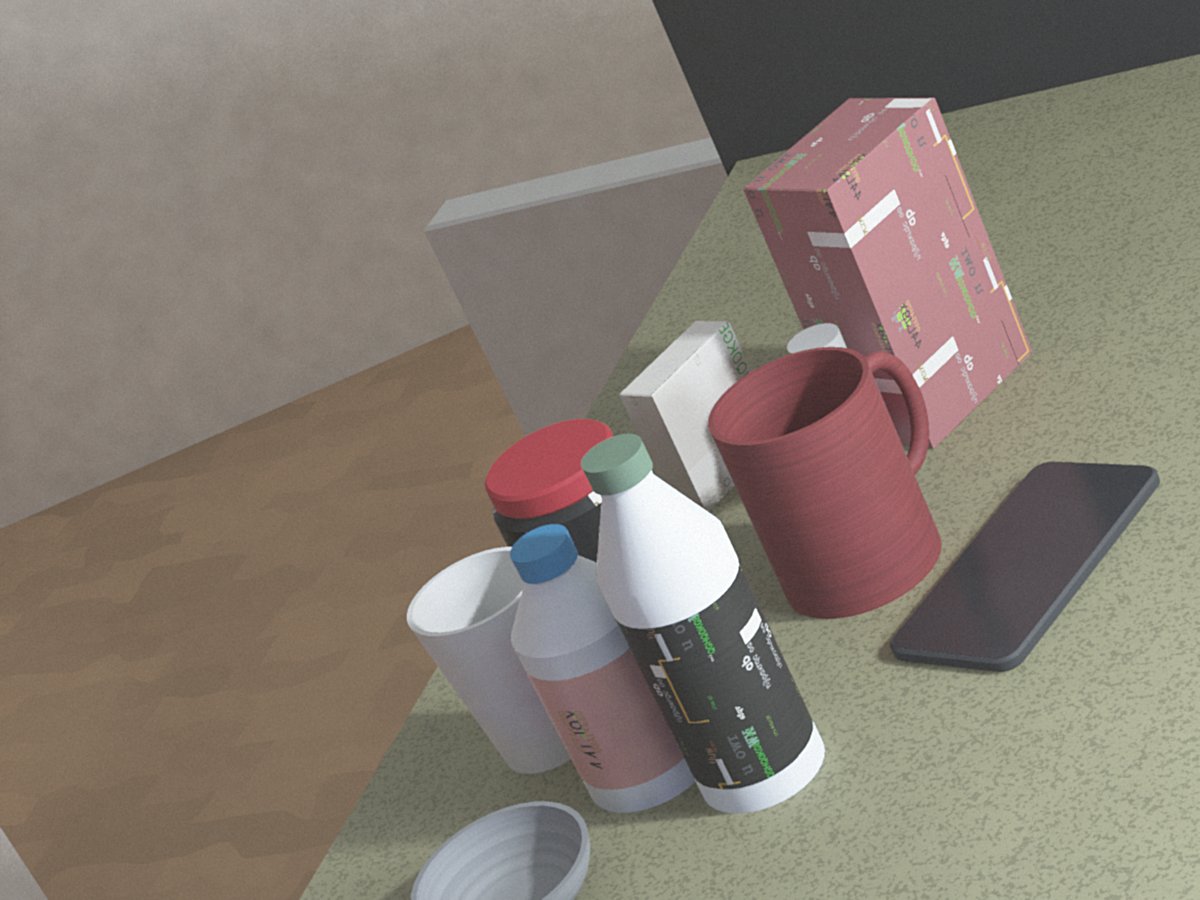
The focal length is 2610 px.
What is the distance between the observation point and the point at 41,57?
3.770m

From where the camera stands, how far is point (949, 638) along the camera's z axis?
128.3 centimetres

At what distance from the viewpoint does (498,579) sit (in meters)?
1.355

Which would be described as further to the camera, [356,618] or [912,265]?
[356,618]

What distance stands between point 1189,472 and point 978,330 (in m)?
0.182

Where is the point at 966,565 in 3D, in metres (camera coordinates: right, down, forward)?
(0.187, 0.059, 1.331)

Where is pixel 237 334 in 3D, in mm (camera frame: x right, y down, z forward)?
(-553, -176, 3989)

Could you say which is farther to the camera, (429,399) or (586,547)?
(429,399)

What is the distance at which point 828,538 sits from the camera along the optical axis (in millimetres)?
1327

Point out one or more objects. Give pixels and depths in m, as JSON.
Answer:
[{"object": "box", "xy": [893, 254], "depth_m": 1.423}, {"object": "bottle", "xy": [699, 636], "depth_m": 1.196}]

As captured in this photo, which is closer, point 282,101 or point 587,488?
point 587,488

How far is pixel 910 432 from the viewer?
1.464 metres

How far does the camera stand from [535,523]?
4.547 feet

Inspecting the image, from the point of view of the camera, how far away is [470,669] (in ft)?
4.288

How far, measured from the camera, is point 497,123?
12.743ft

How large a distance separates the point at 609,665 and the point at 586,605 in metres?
0.031

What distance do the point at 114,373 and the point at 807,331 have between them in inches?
106.22

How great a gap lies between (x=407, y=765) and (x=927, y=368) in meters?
0.360
